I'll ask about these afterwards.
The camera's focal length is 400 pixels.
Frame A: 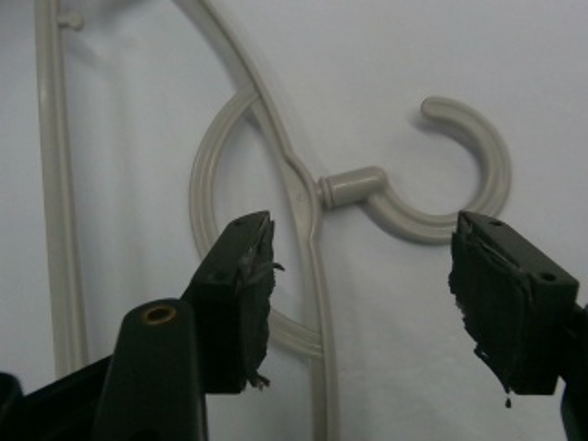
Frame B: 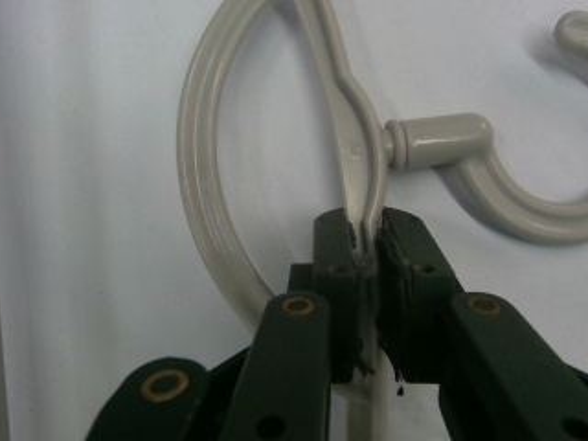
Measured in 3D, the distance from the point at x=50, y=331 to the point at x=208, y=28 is four inches.
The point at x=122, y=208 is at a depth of five inches.
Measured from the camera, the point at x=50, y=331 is five inches away.
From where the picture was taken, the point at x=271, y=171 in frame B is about five inches away.
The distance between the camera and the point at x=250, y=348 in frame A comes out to three inches.
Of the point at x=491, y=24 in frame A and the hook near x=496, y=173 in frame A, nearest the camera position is the hook near x=496, y=173 in frame A.
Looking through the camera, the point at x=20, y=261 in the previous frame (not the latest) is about seven inches away.
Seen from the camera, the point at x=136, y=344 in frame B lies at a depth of five inches.
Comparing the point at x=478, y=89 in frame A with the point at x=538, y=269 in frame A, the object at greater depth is the point at x=478, y=89 in frame A.
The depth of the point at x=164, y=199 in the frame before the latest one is seven inches.
